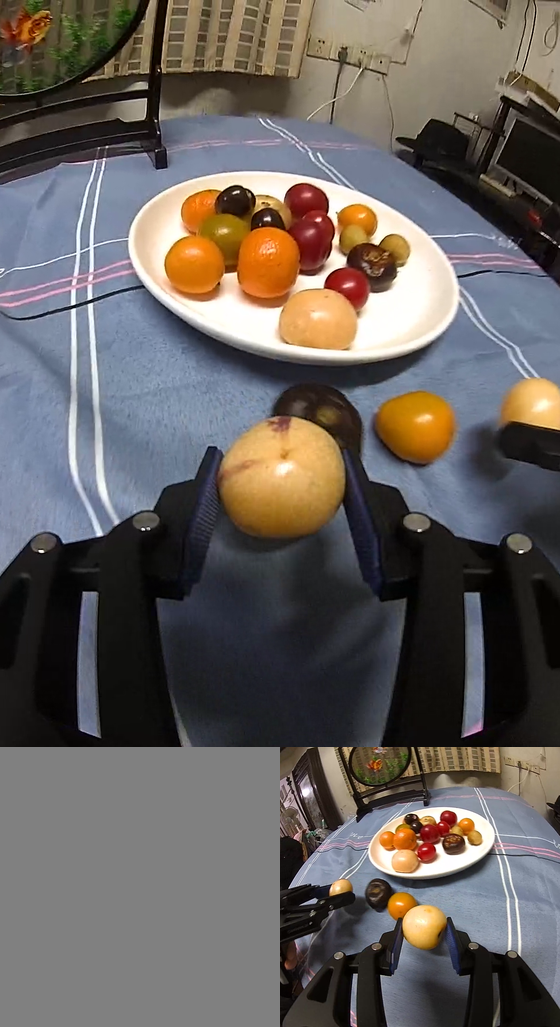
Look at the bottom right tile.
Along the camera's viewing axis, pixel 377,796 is 108.0 cm out.
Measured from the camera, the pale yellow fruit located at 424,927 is 9.8 cm away.
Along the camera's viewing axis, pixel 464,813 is 27.7 cm out.
